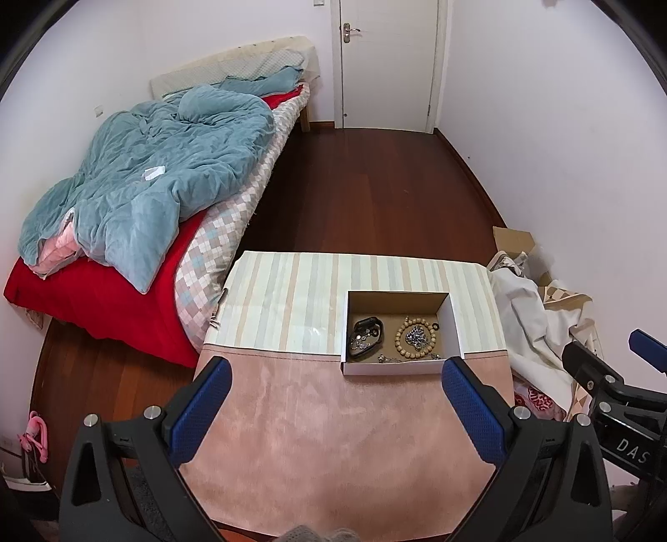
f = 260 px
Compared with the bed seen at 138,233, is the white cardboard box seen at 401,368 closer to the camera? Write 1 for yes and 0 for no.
1
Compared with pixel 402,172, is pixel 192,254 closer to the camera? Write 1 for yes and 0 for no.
1
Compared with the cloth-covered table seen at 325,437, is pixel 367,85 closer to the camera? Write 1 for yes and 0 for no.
0
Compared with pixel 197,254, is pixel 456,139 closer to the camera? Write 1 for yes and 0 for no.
0
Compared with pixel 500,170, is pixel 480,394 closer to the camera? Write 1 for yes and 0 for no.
1
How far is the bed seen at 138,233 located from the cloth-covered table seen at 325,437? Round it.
About 53 cm
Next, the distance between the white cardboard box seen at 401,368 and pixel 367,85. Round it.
About 227 cm
